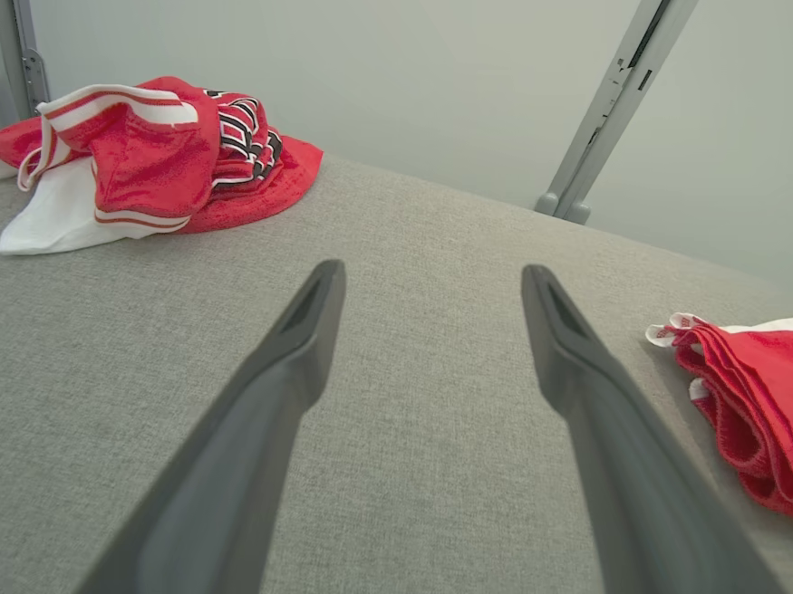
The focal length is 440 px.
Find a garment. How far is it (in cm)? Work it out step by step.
Pixel: (190, 169)
Edges: (132, 87), (152, 233)
Size in the image = √((152 − 132)² + (233 − 87)²) = 147 px
True size ≈ 8.4 cm
Depth = focal length × true size ÷ size in the image = 440 × 8.4 ÷ 147 = 25.1 cm
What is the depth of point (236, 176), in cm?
31.0
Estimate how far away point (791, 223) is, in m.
0.860
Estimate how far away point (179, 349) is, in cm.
23.6
